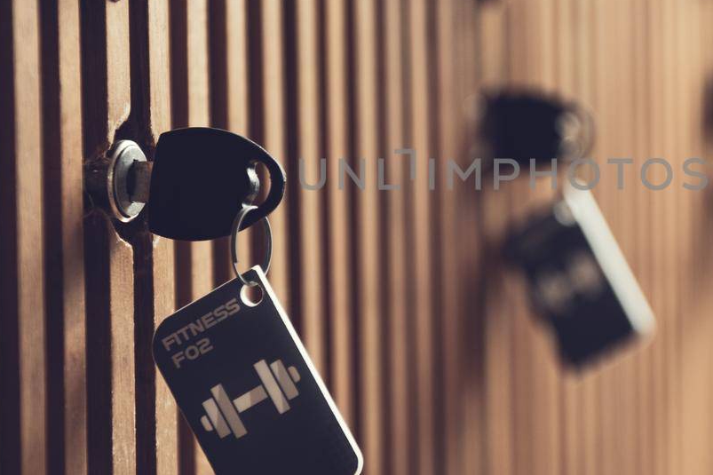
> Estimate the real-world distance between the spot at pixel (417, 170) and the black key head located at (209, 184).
18.2 centimetres.
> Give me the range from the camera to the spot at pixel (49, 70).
42.8 centimetres.
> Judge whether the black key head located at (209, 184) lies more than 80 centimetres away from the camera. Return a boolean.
False
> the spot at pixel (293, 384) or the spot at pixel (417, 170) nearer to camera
The spot at pixel (293, 384).
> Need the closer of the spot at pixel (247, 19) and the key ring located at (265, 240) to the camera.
The key ring located at (265, 240).
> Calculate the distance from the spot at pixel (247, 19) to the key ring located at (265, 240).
9.2 centimetres.
